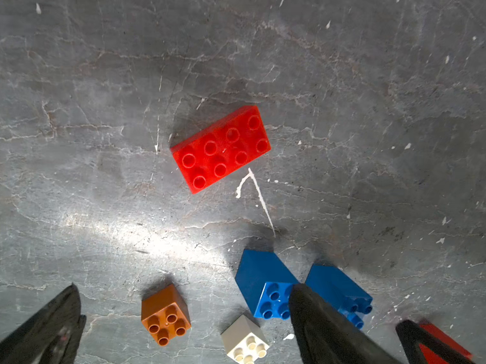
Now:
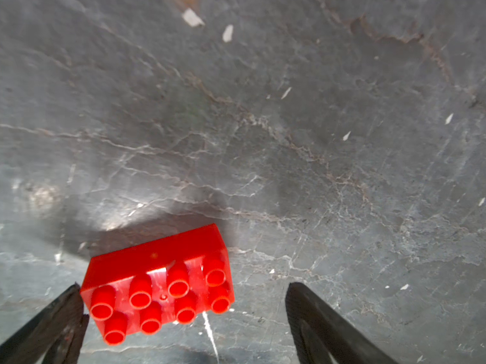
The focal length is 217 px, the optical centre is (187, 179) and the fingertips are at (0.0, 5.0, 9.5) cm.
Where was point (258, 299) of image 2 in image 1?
[294, 169]
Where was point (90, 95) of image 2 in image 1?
[167, 27]
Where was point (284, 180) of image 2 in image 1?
[293, 65]
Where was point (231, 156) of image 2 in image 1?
[255, 53]
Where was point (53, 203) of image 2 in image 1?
[151, 105]
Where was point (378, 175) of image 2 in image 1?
[358, 50]
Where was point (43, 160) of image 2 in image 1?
[144, 76]
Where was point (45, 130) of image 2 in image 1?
[144, 55]
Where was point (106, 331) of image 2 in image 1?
[193, 178]
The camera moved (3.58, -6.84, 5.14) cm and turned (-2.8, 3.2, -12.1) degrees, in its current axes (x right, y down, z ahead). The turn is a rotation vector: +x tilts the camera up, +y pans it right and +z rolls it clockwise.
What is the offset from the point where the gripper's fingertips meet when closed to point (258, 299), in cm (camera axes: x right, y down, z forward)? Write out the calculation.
Same point in image 1: (294, 169)
Lens distortion: small
Without the rotation = (294, 169) rotated by (2.8, -3.2, 12.1) degrees = (280, 180)
Parallax in y = 180 − 299 = -119 px
Pixels from centre = 180 − 179 = 1 px
Depth = (focal length × move down − pixels from centre × move ahead) / parallax = (217 × (-6.84) − 1 × 5.14) / (-119) = (-1484.28 − 5.14) / (-119) = -1489.42 / (-119) = 12.5 cm
Right of the camera ≈ 4.1 cm
Down from the camera ≈ 6.5 cm
From the fingertips = (right, down, depth) − fingertips = (4.1, 6.5, 12.5) − (0.0, 5.0, 9.5) = (4.1, 1.5, 3.0) cm
If I closed now, would that point be between the fingertips? no
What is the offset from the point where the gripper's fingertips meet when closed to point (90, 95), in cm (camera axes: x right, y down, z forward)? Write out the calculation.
Same point in image 1: (167, 27)
Lens distortion: small
Without the rotation = (167, 27) rotated by (2.8, -3.2, 12.1) degrees = (189, 8)
Parallax in x = 189 − 90 = 99 px
Pixels from centre = 189 − 187 = 2 px
Depth = (focal length × move right − pixels from centre × move ahead) / parallax = (217 × 3.58 − 2 × 5.14) / 99 = (776.86 − 10.28) / 99 = 766.58 / 99 = 7.7 cm
Right of the camera ≈ -3.5 cm
Down from the camera ≈ -2.8 cm
From the fingertips = (right, down, depth) − fingertips = (-3.5, -2.8, 7.7) − (0.0, 5.0, 9.5) = (-3.5, -7.8, -1.8) cm
If I closed now, would that point be between the fingertips? no
